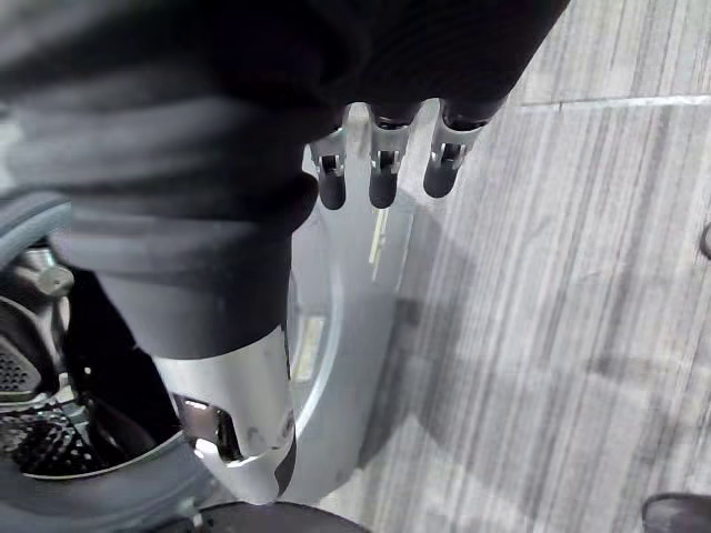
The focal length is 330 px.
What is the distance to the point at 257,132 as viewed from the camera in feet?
0.16

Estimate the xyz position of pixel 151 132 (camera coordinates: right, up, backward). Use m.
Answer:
(-0.025, 0.019, -0.044)

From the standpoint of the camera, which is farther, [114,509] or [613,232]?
[613,232]

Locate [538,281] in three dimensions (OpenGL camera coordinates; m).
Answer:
(0.301, -0.004, -0.528)

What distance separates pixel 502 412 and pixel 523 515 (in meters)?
0.15

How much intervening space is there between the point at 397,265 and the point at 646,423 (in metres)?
0.41

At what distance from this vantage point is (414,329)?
24.89 inches

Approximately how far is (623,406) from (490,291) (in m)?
0.23

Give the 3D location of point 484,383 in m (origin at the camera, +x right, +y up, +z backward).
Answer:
(0.229, -0.174, -0.557)

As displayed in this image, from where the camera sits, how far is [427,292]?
62.6cm

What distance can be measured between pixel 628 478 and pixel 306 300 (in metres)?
0.49

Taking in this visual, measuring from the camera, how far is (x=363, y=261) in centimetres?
51.8

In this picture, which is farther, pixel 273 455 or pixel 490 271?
pixel 490 271

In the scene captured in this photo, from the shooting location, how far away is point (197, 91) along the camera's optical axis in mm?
42

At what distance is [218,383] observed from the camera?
68mm

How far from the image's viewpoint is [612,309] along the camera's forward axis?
474 mm

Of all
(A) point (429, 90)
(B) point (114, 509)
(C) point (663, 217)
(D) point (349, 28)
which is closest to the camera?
(D) point (349, 28)

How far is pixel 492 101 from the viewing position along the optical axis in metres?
0.08

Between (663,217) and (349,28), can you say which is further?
(663,217)

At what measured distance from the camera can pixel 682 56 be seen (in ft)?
1.49

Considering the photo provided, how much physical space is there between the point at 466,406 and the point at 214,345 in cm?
59.1

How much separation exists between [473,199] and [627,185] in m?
0.21

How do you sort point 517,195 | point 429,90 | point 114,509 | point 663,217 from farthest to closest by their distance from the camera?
1. point 517,195
2. point 663,217
3. point 114,509
4. point 429,90
